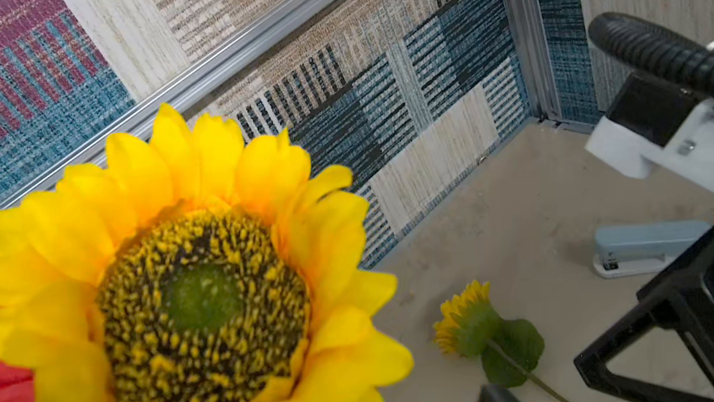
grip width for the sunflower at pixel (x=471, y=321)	71 millimetres
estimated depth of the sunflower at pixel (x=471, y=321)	482 millimetres
